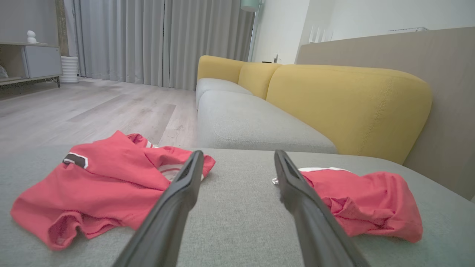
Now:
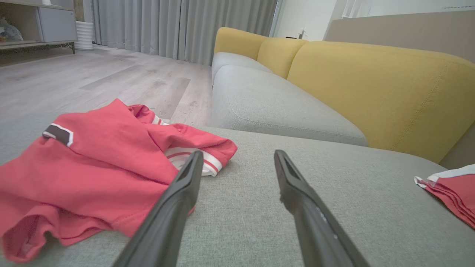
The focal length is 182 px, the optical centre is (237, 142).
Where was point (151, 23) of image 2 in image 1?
[135, 55]
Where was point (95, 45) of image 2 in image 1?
[80, 78]
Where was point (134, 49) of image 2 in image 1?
[119, 79]
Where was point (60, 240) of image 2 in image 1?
[85, 234]
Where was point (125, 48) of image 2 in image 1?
[110, 79]
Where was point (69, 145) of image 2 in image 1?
[85, 168]
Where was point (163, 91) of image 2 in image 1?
[150, 117]
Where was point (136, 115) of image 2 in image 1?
[134, 142]
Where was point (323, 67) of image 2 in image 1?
[295, 87]
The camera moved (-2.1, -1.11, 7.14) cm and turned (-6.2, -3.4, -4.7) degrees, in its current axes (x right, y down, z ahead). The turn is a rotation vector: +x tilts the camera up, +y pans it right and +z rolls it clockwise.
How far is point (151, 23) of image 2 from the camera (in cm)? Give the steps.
In image 1: (135, 55)
Lens distortion: small
With the camera's turn undone = (135, 55) rotated by (6.2, 3.4, 4.7) degrees = (151, 24)
Disparity in y = 24 − 23 = 1 px, too small to triangulate
Depth by eye ≈ 291.4 cm
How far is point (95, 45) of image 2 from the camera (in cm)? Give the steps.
In image 1: (80, 78)
Lens distortion: too large to triangulate
Depth by eye ≈ 279.6 cm
